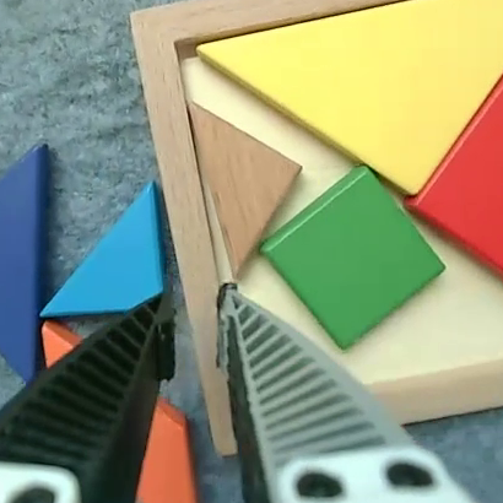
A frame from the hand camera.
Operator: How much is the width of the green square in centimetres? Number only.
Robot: 3.5
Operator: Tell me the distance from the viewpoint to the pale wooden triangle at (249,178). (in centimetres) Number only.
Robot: 14.6
